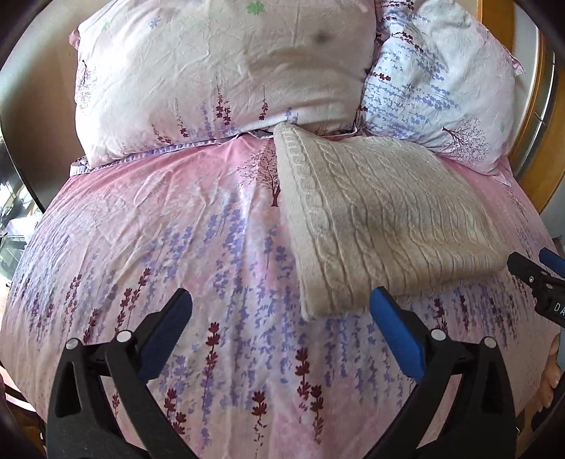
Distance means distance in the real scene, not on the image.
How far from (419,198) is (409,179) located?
0.087 feet

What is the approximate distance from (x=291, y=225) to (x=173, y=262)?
0.11 m

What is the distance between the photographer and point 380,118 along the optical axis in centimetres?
28.7

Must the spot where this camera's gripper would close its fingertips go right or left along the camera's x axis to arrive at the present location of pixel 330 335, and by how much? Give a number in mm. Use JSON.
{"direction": "right", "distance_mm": 35}

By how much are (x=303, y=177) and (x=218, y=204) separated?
0.10m

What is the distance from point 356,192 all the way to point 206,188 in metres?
0.17

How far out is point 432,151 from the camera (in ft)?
1.05

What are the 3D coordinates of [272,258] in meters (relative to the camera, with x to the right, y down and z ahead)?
(-0.007, 0.023, 0.177)

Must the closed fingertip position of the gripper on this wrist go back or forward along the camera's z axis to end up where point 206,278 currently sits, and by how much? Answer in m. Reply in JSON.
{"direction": "forward", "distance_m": 0.041}

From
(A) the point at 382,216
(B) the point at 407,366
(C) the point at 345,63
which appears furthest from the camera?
(C) the point at 345,63

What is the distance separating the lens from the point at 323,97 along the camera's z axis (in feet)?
0.85

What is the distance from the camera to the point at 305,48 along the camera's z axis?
20.6 cm

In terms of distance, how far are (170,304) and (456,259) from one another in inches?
7.85

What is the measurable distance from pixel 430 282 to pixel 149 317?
0.599ft

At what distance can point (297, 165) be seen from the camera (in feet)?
0.61

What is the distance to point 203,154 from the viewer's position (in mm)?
292

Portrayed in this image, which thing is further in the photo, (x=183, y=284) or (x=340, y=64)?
(x=340, y=64)

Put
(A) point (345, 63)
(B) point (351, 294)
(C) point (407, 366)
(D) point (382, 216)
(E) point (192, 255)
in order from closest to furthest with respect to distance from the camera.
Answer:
(C) point (407, 366) < (B) point (351, 294) < (D) point (382, 216) < (E) point (192, 255) < (A) point (345, 63)

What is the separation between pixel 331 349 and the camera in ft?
0.43

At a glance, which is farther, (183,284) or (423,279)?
(183,284)

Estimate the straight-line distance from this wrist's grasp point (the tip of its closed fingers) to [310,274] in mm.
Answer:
21

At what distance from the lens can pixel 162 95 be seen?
0.21m

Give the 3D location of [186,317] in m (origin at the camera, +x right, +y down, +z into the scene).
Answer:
(-0.051, 0.046, 0.101)

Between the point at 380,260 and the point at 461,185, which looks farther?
the point at 461,185

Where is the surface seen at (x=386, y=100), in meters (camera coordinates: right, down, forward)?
(0.162, -0.200, 0.261)

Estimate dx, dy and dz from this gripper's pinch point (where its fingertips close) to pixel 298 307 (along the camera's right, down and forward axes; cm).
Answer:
(1.3, 2.2, 2.2)

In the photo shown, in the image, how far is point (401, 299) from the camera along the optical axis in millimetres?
149
